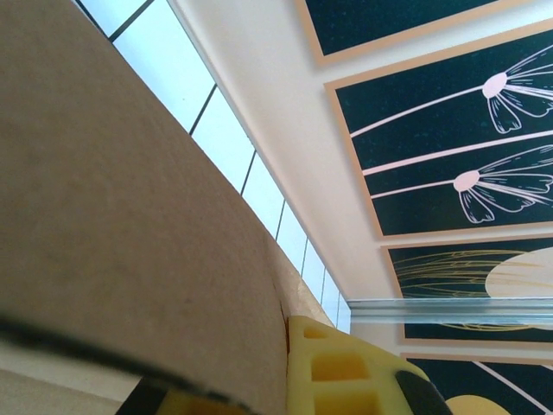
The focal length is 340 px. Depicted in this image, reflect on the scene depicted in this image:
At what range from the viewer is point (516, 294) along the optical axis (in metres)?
0.682

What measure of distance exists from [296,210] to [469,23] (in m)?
0.339

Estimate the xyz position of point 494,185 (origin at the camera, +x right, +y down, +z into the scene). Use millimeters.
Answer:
(307, -33, 473)

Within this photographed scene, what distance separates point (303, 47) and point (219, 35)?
0.094 meters

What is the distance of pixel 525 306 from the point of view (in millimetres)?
686

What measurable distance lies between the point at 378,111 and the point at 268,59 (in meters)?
0.147

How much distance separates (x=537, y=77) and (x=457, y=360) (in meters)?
0.575

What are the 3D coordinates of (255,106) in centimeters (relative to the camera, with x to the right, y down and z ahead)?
(-2.5, -13.1, 43.7)

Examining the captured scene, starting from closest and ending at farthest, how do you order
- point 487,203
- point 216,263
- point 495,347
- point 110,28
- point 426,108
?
point 216,263 < point 110,28 < point 426,108 < point 487,203 < point 495,347

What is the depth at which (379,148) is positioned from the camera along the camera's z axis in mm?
459

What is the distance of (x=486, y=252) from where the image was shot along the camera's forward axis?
59.2 cm

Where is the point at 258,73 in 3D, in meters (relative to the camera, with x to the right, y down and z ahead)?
(-0.019, -0.160, 0.402)

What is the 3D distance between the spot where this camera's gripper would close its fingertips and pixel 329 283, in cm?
58.1

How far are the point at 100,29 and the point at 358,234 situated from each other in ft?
1.630

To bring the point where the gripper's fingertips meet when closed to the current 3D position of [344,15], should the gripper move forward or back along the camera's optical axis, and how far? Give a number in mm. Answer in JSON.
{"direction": "forward", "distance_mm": 245}

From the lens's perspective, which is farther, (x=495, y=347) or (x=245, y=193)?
(x=495, y=347)

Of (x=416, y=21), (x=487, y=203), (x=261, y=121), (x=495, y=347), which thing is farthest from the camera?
(x=495, y=347)

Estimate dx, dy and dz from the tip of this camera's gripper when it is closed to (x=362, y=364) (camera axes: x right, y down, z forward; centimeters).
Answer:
(1.6, -0.3, -2.6)

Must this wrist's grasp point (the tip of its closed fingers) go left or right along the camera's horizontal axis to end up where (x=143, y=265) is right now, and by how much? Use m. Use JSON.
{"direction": "left", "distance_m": 0.021}

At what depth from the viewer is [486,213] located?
520 mm

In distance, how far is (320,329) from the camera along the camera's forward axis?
0.268 feet

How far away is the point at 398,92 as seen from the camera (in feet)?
1.285

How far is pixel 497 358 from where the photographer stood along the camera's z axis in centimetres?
67.2

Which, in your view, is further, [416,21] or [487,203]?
[487,203]

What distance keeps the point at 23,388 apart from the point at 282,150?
1.263ft

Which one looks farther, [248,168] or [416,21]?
[248,168]

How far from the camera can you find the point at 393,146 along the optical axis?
453 mm
